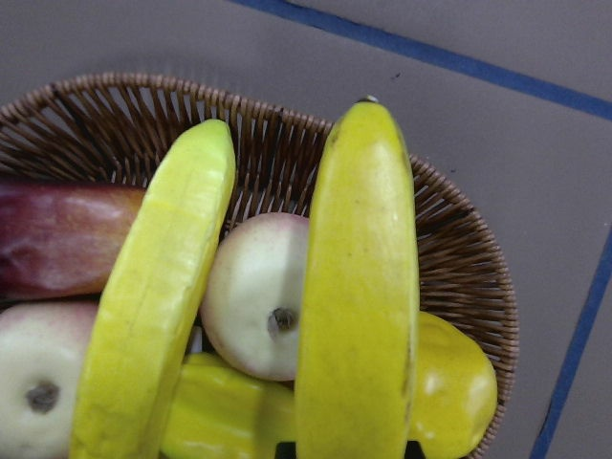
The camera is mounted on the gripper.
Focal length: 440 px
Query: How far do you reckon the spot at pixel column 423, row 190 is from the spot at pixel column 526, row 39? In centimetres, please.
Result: 11.8 centimetres
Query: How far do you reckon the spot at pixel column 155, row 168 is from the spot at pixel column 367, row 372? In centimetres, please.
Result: 18.1 centimetres
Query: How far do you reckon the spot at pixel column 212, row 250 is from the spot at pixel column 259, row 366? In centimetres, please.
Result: 5.5 centimetres
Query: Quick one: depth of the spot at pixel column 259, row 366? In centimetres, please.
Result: 19.3 centimetres
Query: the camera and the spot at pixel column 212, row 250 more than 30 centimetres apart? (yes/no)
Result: No
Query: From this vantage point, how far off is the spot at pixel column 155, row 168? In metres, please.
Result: 0.251 metres
